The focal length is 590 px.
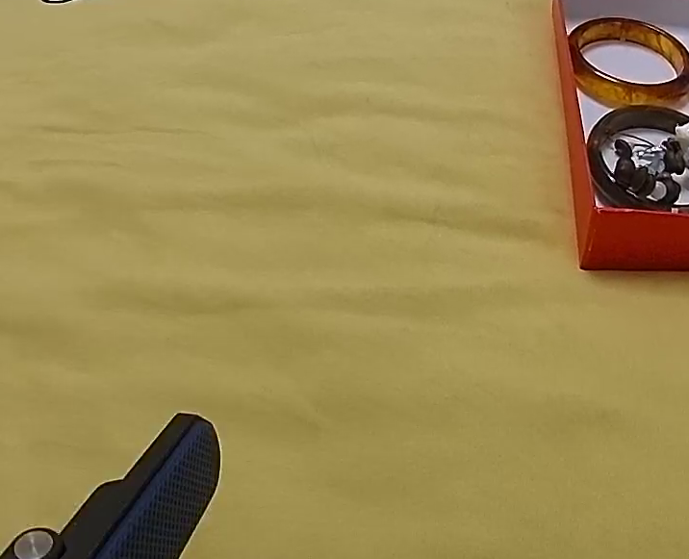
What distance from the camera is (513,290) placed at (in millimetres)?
220

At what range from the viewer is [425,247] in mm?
240

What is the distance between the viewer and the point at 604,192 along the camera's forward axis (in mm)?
238

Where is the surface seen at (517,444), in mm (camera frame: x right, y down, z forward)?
(54, 54, 181)

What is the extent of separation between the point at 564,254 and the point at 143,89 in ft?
0.920

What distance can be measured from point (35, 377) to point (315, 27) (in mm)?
263

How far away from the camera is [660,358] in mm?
188

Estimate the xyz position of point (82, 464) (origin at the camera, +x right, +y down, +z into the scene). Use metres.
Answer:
(-0.105, 0.071, 0.208)

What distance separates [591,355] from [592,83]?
16.1cm

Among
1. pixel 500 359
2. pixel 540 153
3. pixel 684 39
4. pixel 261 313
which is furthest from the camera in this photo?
pixel 684 39

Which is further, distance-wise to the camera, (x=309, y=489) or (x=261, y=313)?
(x=261, y=313)

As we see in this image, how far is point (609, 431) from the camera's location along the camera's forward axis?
0.577ft

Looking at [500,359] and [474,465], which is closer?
[474,465]

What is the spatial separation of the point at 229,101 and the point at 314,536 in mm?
245

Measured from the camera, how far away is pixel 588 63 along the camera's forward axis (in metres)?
0.280

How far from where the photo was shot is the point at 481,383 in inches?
7.78

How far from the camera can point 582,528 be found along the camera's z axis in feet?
0.517

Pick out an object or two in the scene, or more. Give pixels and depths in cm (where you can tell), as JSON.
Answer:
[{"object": "amber bangle", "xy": [632, 63]}, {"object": "yellow bedspread", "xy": [363, 219], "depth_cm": 25.5}, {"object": "dark bangle", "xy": [599, 158]}]
